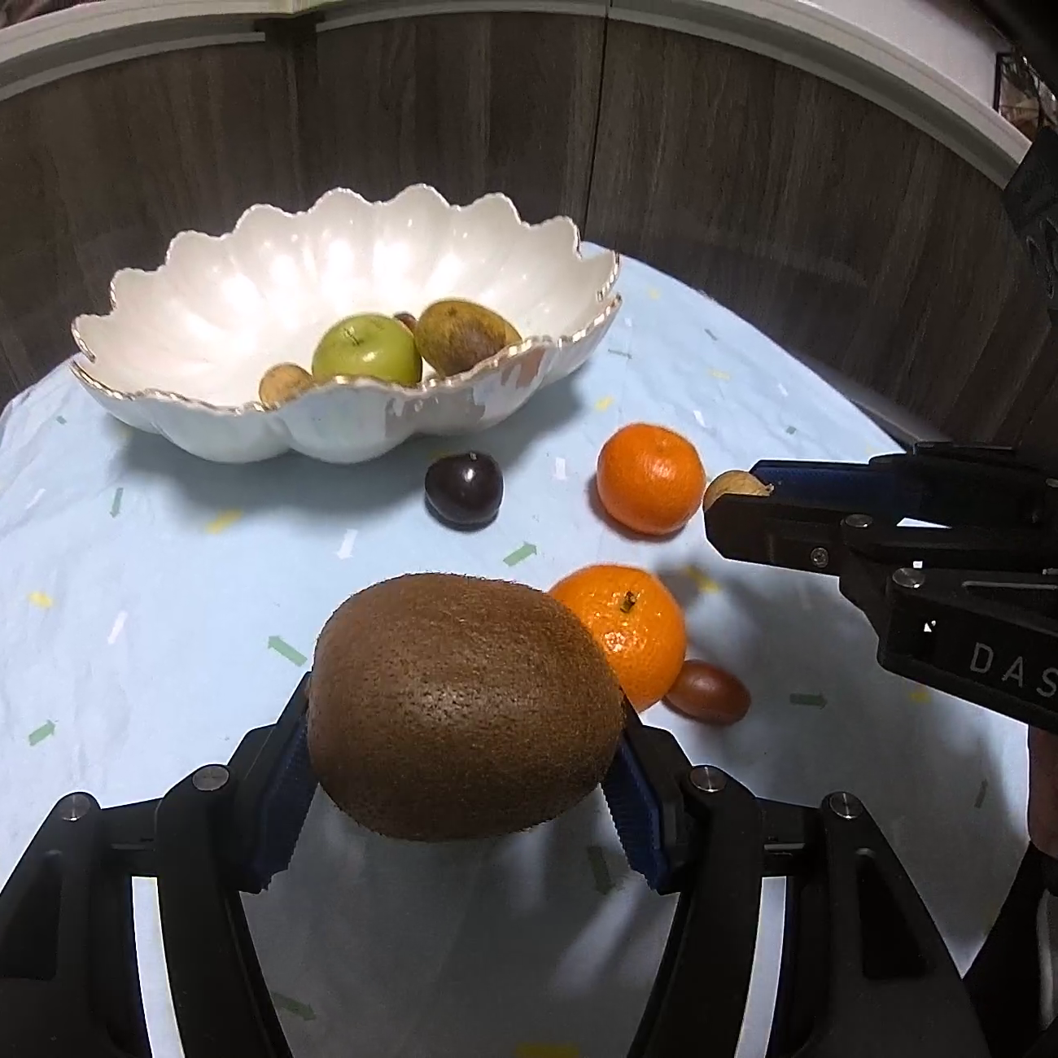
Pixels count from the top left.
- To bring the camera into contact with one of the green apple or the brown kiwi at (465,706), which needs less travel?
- The brown kiwi.
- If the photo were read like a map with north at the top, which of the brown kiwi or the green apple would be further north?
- The green apple.
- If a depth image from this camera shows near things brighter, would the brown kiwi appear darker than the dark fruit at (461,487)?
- No.
